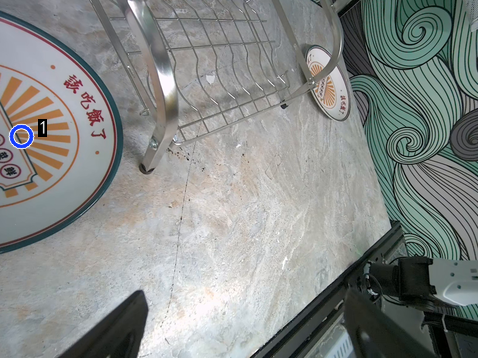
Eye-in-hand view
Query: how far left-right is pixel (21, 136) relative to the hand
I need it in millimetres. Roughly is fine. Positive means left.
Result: 206
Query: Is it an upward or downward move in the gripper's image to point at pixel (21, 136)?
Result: up
